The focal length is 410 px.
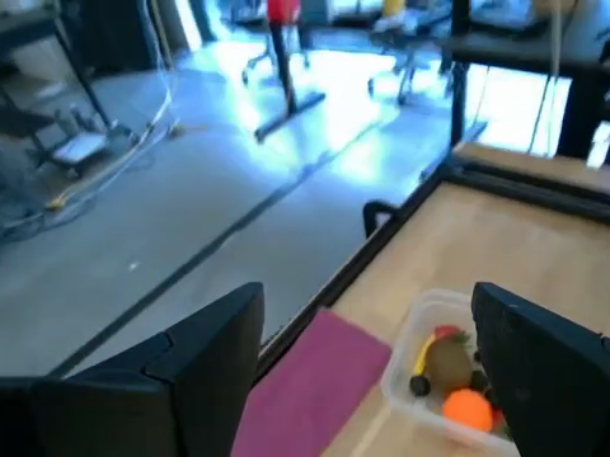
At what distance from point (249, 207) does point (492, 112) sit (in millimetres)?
1726

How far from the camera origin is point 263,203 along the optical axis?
2.532m

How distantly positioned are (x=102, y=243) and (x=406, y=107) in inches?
92.52

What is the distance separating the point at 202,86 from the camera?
433.3cm

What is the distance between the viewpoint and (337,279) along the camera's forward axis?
2.077 ft

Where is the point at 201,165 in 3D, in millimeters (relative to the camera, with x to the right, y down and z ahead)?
(-749, -458, 3058)

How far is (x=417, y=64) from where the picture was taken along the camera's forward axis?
3414mm

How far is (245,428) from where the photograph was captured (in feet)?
1.572

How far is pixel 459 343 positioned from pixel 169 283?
6.061 feet

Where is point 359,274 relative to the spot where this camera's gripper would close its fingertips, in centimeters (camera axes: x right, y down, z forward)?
(7.0, 5.4, 54.5)

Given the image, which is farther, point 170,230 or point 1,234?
point 1,234

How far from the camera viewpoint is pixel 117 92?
15.164ft

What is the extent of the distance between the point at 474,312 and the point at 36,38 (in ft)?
12.065

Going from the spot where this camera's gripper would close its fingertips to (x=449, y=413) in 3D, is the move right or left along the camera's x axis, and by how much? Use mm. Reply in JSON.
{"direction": "right", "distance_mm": 134}

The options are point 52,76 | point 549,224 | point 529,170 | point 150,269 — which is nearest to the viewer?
point 549,224

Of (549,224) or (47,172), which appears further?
(47,172)

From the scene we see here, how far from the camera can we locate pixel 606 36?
34.77 inches

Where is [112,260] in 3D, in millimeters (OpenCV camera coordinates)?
(-1066, 181, 2352)

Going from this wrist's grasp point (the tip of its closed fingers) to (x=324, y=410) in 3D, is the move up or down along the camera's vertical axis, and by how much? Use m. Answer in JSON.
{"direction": "down", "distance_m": 0.197}

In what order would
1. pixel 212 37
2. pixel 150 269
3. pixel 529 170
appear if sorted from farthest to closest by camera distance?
1. pixel 212 37
2. pixel 150 269
3. pixel 529 170

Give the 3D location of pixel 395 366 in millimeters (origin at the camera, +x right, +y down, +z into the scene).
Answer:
(101, 153, 447)

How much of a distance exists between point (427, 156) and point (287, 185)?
92.0cm

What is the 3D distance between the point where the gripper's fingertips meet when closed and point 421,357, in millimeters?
450

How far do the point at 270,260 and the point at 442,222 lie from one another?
1471 mm

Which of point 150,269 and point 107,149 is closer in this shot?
point 150,269

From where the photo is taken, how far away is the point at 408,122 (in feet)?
9.827

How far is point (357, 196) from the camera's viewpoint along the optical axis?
2.422m
